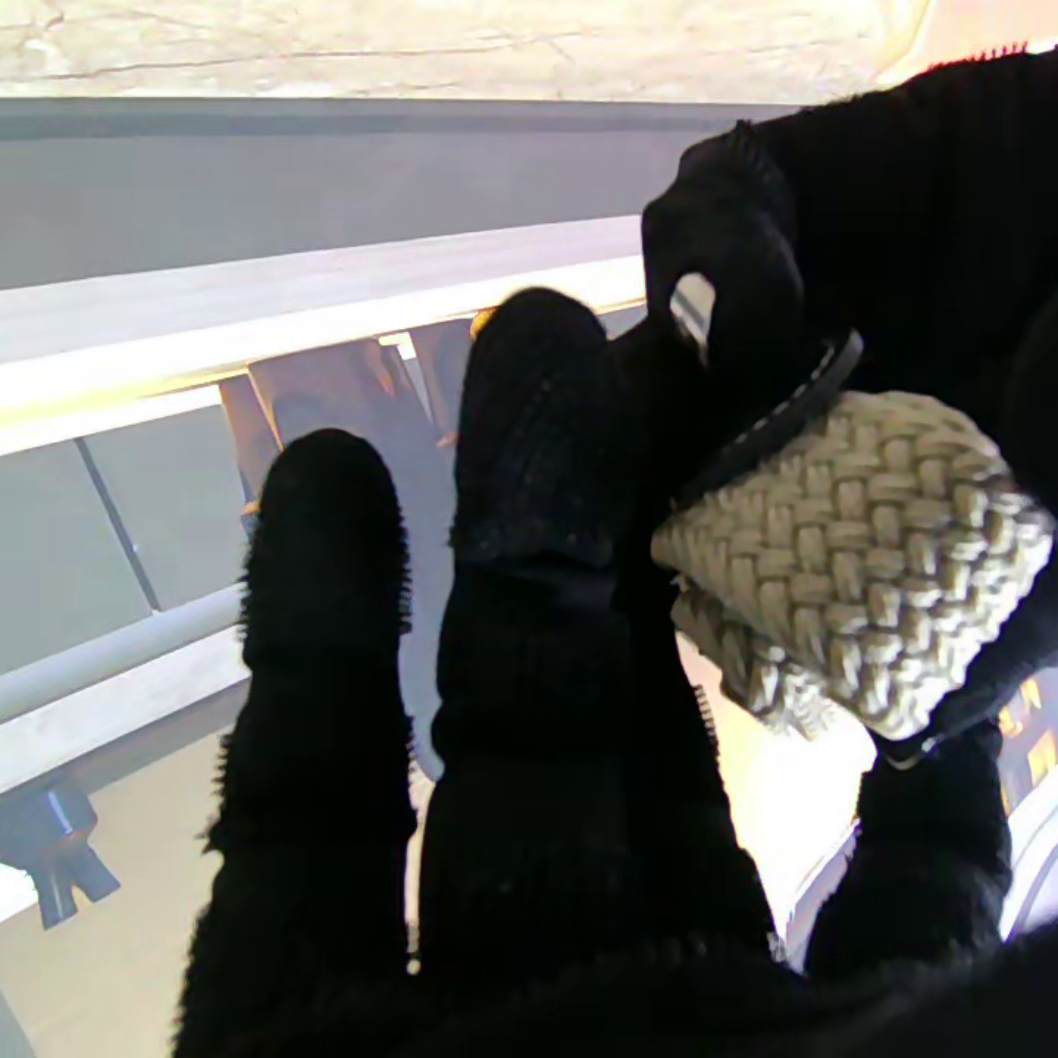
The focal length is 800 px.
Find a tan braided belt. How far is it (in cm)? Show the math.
Position in the image: (857, 560)
Edge pixels: (777, 454), (948, 691)
Size in pixels = sqrt((948 - 777)^2 + (691 - 454)^2) = 292 px
True size: about 3.7 cm
Depth = focal length * true size / size in pixels = 800 * 3.7 / 292 = 10.1 cm
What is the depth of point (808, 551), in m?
0.101
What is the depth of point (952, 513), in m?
0.096
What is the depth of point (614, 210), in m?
0.603
